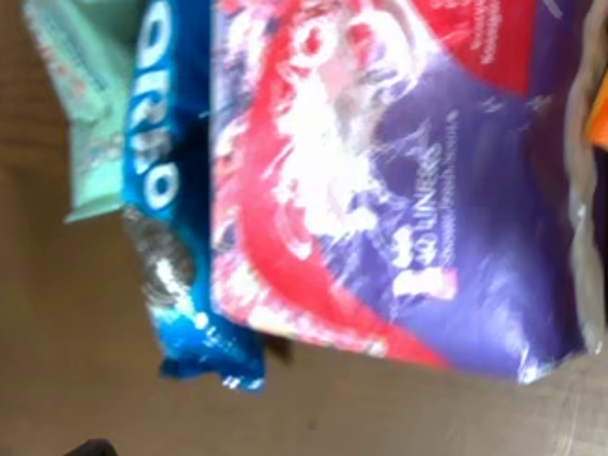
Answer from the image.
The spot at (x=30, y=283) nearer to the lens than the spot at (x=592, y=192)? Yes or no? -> no
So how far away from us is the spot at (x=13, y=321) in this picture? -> 42.3 cm.
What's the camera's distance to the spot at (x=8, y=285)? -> 42.7 cm from the camera.
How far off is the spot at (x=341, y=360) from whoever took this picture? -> 23.9 cm.
